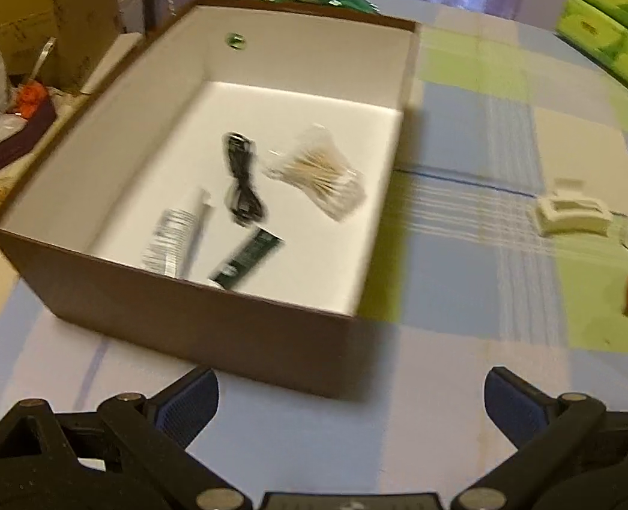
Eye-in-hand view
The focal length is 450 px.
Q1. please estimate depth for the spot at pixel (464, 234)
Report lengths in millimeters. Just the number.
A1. 390

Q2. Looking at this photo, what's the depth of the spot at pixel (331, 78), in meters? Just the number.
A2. 0.47

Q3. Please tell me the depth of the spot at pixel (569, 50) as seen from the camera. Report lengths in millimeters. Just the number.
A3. 630

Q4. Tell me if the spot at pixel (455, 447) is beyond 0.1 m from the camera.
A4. yes

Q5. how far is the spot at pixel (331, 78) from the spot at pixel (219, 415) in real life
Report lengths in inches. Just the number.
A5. 14

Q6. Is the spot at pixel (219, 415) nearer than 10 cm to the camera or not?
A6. no

